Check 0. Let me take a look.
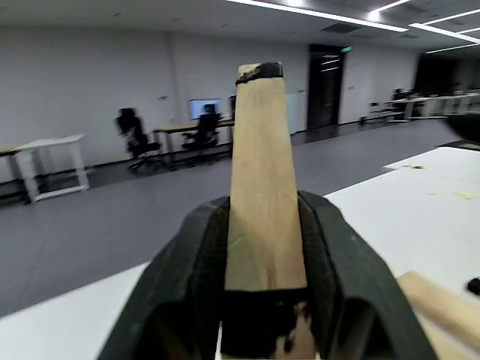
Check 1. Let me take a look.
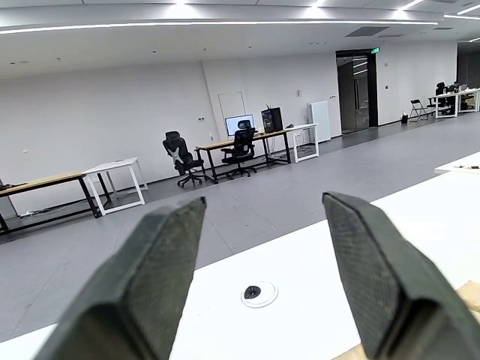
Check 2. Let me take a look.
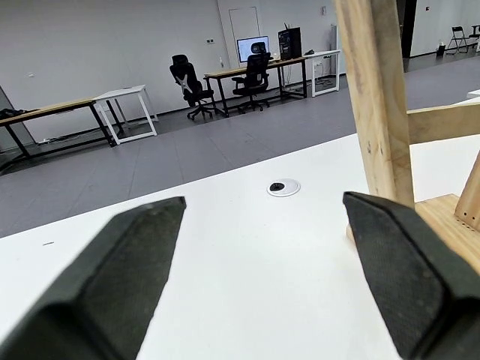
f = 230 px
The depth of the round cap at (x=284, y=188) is 42.8 centimetres.
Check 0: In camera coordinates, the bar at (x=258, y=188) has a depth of 9.1 centimetres.
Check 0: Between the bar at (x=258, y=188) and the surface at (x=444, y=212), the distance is 60.0 centimetres.
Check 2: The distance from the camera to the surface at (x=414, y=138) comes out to 17.9 centimetres.
